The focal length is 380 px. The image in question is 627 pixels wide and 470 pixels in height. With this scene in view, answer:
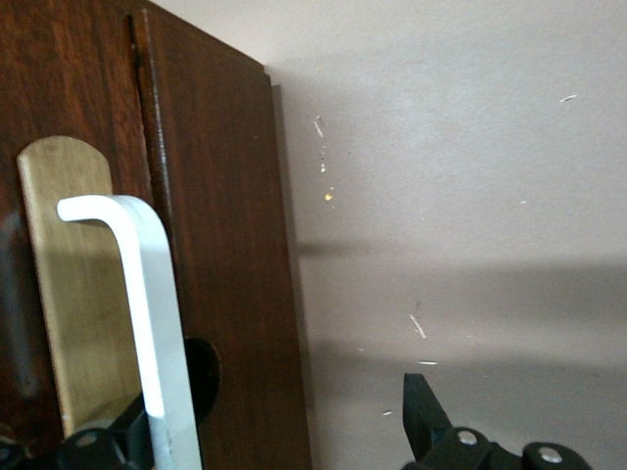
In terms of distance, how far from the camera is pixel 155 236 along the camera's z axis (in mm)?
124

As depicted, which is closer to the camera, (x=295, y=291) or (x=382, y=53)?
(x=382, y=53)

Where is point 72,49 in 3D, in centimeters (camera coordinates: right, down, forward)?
(-8.8, -6.9, 13.6)

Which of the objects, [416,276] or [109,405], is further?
[416,276]

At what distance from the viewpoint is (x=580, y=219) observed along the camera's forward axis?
0.638ft

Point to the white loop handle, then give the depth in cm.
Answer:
(158, 334), 12.1 cm

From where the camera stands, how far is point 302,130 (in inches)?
9.93

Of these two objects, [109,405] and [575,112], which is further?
[575,112]

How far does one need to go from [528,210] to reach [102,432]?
0.213m

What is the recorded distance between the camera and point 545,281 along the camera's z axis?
20.4 cm

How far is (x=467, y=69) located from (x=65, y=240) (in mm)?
209

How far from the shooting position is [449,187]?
219 mm

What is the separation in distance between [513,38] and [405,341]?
0.596ft

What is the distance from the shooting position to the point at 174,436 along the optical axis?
0.124 metres

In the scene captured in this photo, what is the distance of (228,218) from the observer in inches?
7.81

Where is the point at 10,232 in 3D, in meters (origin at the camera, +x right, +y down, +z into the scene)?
(-0.094, -0.002, 0.115)

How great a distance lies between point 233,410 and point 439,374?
0.413 ft

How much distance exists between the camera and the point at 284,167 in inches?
10.29
